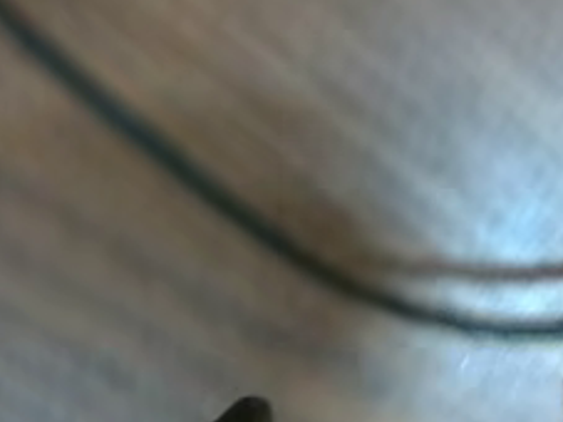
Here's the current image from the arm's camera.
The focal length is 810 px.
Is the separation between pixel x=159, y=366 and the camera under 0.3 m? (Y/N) Y
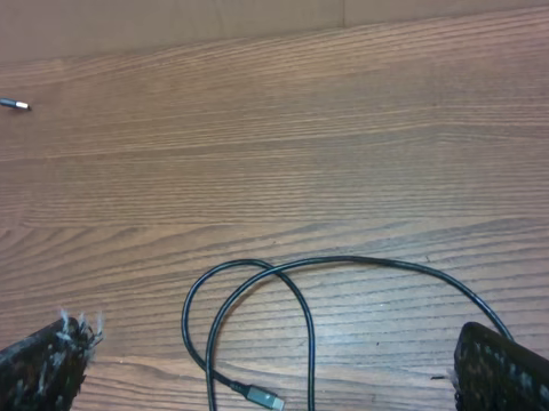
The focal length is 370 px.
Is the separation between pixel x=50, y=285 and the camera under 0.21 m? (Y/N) N
